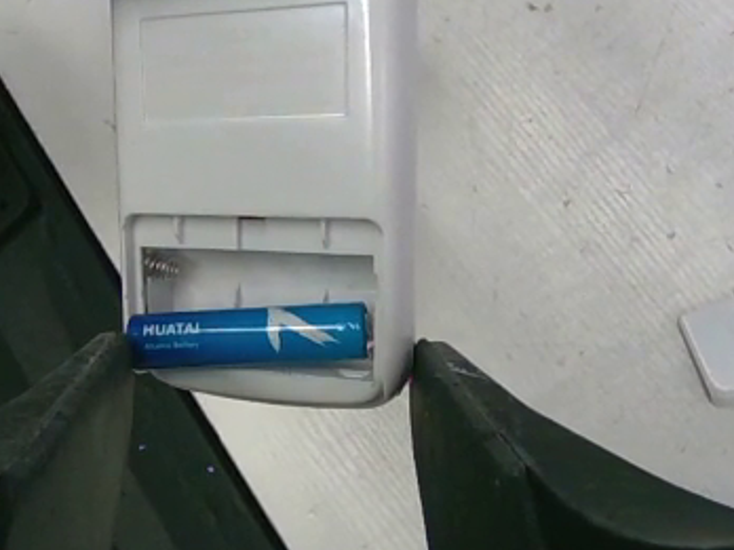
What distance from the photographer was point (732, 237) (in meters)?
0.315

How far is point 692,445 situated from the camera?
0.310 meters

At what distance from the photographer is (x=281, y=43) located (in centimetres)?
13.1

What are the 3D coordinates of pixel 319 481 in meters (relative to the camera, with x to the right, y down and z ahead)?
(-0.020, 0.084, 0.341)

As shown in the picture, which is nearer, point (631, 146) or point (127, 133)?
point (127, 133)

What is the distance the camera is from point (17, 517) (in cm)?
8.2

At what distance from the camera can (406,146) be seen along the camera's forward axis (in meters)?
0.136

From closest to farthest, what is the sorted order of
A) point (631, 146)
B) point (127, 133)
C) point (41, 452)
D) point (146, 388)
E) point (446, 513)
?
point (41, 452) < point (446, 513) < point (127, 133) < point (631, 146) < point (146, 388)

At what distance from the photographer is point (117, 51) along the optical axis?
0.140 meters

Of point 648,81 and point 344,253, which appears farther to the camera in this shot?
point 648,81

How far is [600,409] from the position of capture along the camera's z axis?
0.319 metres

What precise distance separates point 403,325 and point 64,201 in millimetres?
296

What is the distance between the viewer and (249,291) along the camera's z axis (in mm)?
144

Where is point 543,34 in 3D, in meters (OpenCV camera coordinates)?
(0.071, -0.098, 0.342)

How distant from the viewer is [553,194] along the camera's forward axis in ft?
1.093

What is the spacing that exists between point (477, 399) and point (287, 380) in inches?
1.59

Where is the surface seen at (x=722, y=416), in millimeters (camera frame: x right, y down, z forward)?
(126, 50, 309)

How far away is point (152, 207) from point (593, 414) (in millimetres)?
223

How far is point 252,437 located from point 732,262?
0.199m

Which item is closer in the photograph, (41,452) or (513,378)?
(41,452)

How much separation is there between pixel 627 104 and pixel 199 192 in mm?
236

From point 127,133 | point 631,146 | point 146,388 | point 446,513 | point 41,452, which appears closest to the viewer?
point 41,452

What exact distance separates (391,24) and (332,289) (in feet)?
0.145
